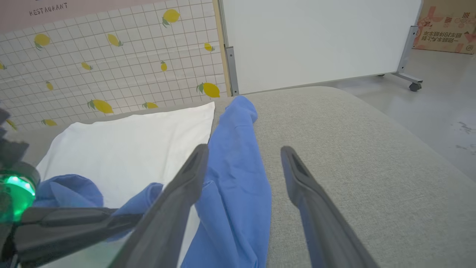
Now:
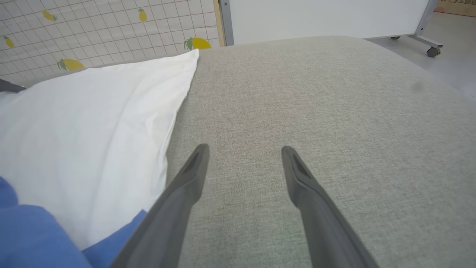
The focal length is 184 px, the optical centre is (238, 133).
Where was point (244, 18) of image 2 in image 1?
[246, 65]
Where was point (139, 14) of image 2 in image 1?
[161, 65]
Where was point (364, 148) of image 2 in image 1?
[322, 171]
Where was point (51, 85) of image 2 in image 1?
[106, 128]
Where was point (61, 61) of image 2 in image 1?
[91, 101]
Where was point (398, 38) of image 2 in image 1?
[383, 75]
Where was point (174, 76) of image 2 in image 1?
[199, 123]
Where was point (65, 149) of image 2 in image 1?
[133, 173]
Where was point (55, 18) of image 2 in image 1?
[91, 68]
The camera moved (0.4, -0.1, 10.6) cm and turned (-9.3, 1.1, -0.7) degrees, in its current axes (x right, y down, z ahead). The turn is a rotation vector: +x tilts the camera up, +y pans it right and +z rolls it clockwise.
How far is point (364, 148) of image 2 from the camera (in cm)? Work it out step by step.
Match in image 1: (322, 171)
Lens distortion: small
Without the rotation = (322, 171) rotated by (9.3, -1.1, 0.7) degrees = (316, 141)
Parallax in x = 316 - 364 = -48 px
Pixels from centre = 316 - 238 = 78 px
Depth = (focal length * move right - pixels from centre * move ahead) / parallax = (184 * 0.4 - 78 * 10.6) / (-48) = (73.6 - 826.8) / (-48) = -753.2 / (-48) = 15.7 cm
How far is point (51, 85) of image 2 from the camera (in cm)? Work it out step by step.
Match in image 1: (106, 128)
Lens distortion: too large to triangulate
Estimated depth: about 28.8 cm
